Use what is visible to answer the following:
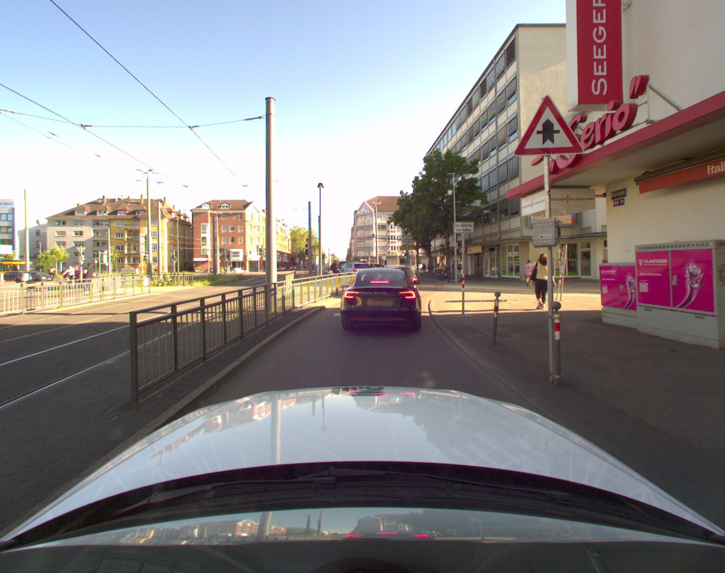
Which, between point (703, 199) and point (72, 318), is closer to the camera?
point (703, 199)

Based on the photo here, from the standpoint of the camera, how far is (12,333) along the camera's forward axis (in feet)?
23.4

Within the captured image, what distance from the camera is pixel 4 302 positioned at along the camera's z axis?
29.6ft

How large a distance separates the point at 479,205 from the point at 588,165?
1127 inches

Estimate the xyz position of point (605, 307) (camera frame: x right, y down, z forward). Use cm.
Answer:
(568, 46, 789)

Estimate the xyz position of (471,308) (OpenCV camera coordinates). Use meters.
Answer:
(3.52, 0.68, 10.82)

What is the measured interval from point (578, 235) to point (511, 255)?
6288 millimetres

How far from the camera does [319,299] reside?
12.4 meters

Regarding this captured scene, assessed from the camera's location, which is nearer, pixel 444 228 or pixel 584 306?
pixel 584 306

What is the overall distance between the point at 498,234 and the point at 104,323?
95.9 feet

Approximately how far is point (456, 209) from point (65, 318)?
82.3 ft

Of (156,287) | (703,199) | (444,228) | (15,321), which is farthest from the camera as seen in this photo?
(444,228)

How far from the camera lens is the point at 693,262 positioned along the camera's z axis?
566 cm

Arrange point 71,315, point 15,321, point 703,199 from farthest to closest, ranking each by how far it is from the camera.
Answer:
point 71,315, point 15,321, point 703,199

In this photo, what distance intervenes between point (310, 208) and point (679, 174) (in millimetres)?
22550

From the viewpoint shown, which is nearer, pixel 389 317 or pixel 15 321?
pixel 389 317

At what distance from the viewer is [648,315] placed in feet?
21.6

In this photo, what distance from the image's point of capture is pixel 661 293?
629 centimetres

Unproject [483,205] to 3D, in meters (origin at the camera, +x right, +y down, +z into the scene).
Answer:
(11.99, -7.99, 32.29)

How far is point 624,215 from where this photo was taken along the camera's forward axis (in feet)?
24.8

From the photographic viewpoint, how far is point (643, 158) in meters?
6.09

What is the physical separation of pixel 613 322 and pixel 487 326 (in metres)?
2.86

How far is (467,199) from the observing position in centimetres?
2702
